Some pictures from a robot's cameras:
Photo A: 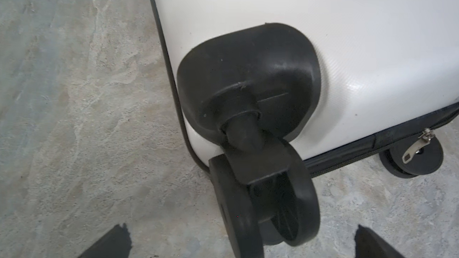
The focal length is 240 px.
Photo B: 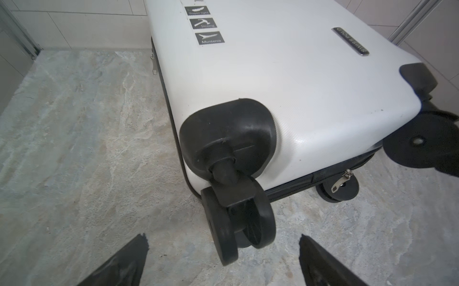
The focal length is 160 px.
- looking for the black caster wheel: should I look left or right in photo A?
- Right.
